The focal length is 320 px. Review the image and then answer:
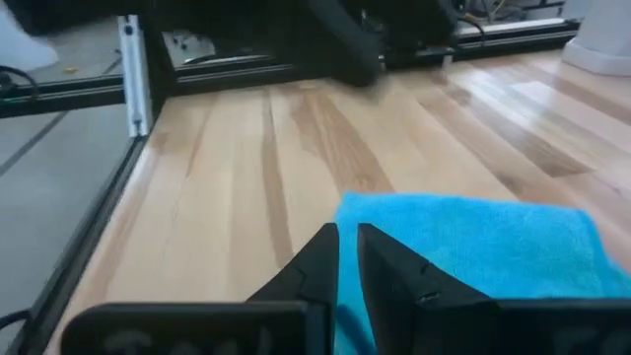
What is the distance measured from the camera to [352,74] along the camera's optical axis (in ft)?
0.33

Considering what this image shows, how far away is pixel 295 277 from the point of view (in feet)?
0.22

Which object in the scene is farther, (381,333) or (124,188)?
(124,188)

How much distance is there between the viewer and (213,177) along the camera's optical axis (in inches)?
11.56

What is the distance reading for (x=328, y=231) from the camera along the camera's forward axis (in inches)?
3.80

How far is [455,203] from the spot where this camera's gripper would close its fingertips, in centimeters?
13.5

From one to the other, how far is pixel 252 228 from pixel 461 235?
0.14 metres

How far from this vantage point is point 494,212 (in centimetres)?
20.6

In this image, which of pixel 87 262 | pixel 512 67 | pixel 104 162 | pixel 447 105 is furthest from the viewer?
pixel 512 67

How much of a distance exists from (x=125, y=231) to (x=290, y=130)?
0.19 metres

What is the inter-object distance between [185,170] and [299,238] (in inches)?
5.75

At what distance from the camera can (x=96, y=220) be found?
255mm

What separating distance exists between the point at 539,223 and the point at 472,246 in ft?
0.15

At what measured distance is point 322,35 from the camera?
9.8 centimetres

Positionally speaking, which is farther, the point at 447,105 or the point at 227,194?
the point at 447,105

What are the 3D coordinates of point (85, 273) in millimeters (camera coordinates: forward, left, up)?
(214, 156, -64)

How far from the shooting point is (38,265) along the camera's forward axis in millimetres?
219

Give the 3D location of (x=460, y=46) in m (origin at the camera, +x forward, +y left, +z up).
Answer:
(0.491, -0.223, 0.204)

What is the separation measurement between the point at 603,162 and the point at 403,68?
0.29 meters

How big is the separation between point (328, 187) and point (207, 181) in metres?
0.11

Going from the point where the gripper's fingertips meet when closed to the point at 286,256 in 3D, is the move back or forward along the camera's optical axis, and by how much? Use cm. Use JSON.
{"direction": "forward", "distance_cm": 10.6}

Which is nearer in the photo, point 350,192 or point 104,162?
point 350,192

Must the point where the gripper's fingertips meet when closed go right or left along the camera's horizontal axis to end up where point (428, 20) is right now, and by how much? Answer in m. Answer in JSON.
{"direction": "right", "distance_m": 0.032}

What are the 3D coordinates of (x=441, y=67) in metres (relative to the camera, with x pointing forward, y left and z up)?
(0.484, -0.189, 0.169)

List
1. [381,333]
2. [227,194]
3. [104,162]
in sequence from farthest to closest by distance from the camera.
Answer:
[104,162]
[227,194]
[381,333]

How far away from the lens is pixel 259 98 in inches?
16.94

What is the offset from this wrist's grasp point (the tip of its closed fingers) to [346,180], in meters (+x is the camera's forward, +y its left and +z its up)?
(0.168, -0.015, 0.017)
